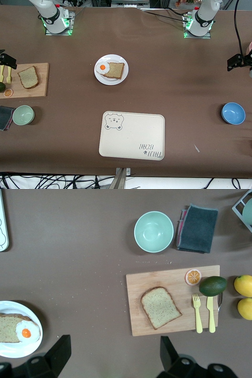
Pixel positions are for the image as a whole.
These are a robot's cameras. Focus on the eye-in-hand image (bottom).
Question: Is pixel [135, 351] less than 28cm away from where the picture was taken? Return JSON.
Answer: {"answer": false}

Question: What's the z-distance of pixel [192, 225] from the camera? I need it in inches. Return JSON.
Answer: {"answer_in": 18.9}

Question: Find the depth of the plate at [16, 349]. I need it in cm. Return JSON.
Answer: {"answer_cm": 56.5}

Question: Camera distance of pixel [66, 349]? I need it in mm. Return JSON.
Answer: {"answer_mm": 141}

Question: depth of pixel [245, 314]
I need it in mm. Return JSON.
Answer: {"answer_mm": 533}

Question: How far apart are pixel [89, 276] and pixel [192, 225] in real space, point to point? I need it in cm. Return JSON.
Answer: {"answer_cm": 38.1}

